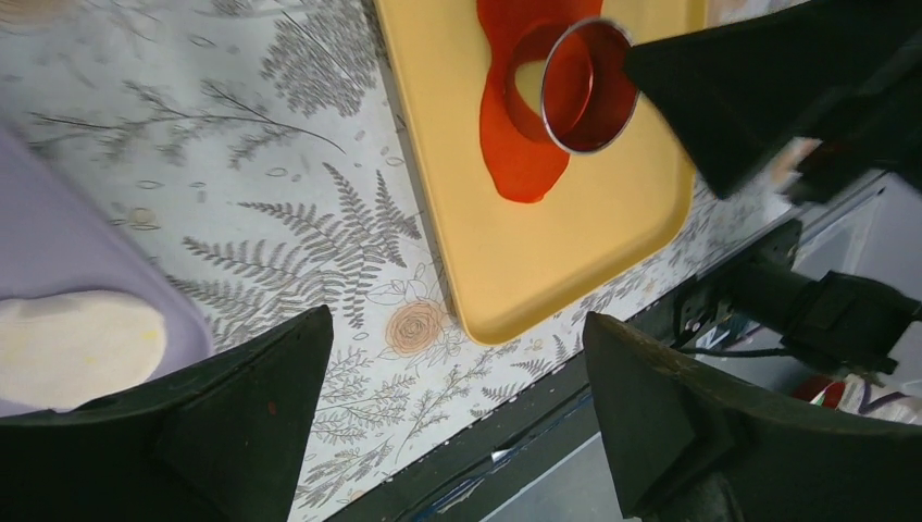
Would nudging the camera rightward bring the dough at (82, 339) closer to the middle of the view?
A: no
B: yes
A
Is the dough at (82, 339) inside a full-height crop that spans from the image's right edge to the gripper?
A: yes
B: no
B
